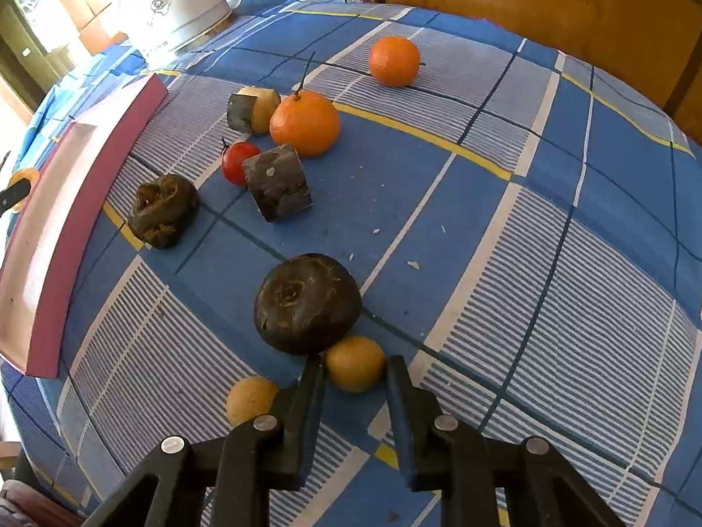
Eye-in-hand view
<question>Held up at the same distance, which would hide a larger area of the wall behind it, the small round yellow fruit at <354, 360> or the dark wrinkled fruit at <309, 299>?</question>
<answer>the dark wrinkled fruit</answer>
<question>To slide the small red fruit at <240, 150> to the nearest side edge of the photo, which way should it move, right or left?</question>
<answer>left</answer>
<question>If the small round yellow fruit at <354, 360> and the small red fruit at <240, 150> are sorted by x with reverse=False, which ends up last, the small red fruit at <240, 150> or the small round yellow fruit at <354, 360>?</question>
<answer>the small round yellow fruit</answer>
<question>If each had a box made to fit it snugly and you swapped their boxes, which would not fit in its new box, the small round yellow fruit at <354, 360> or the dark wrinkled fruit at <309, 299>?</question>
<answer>the dark wrinkled fruit</answer>
